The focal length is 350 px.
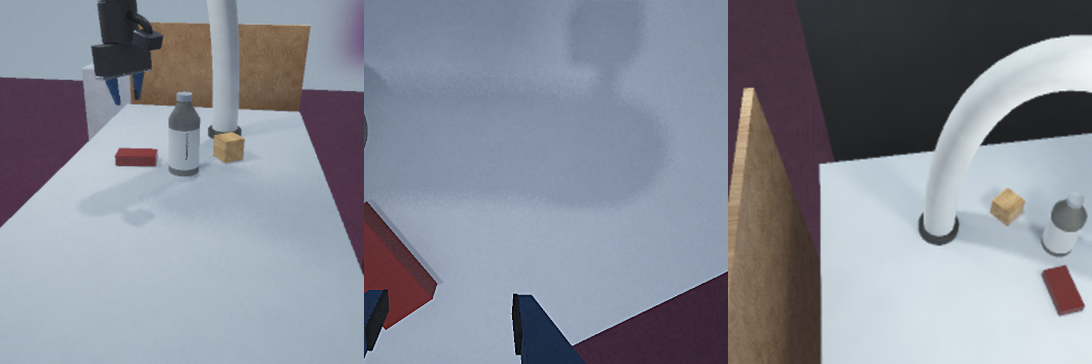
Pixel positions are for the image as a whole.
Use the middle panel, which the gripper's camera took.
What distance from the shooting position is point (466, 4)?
243 mm

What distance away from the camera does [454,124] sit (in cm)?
26.0

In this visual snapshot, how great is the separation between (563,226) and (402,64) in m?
0.174

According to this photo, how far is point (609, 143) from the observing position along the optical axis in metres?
0.280

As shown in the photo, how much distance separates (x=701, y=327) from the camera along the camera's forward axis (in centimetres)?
135.9

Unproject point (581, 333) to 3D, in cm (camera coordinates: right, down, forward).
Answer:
(3.0, 13.4, 31.7)

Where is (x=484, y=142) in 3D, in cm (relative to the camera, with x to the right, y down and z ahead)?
(-4.7, -3.0, 26.6)

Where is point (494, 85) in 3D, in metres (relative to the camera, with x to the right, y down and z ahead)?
(-0.038, -0.070, 0.258)

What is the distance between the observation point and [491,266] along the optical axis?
29.1cm

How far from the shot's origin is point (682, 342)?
136.6 cm

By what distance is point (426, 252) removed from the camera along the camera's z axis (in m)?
0.280

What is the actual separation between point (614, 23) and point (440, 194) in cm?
17.6

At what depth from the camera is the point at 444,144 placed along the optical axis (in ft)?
0.860

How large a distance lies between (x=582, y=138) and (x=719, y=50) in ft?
0.363

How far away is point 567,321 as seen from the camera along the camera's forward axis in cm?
31.3
